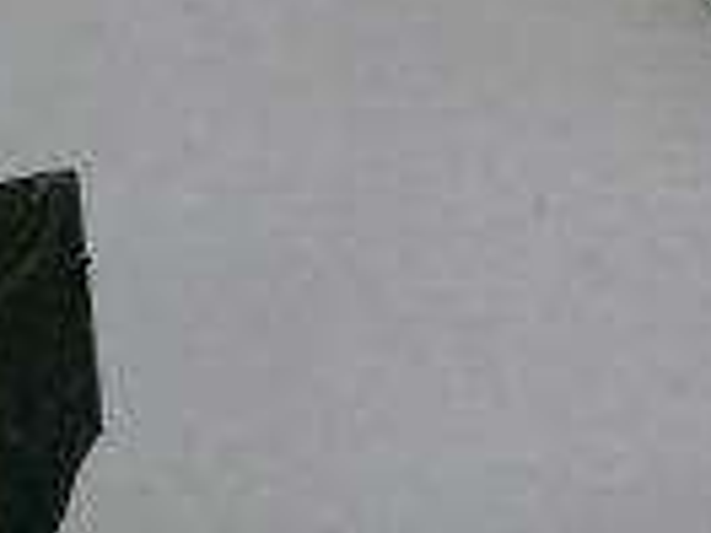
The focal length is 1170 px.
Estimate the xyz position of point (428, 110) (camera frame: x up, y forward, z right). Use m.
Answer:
(0.039, 0.290, 0.019)

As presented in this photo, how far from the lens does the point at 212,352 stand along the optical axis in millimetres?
222

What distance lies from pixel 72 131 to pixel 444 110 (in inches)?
3.52

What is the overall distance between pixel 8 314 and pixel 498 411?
0.15 metres

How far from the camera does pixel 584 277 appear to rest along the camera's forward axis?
0.25 meters

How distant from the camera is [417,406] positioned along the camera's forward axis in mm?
220

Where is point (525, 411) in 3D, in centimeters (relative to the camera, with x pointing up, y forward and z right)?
(-2.8, 22.3, 3.3)

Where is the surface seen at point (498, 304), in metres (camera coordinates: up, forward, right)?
(-0.008, 0.243, 0.030)

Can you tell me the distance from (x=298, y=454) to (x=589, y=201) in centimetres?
10.4

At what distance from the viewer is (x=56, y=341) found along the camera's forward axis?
9.6 cm

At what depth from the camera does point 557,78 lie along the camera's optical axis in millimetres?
310

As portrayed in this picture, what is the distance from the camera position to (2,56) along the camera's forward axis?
277 millimetres

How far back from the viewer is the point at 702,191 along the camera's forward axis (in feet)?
0.93

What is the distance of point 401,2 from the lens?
0.32 meters

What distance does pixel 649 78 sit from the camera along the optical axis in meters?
0.32
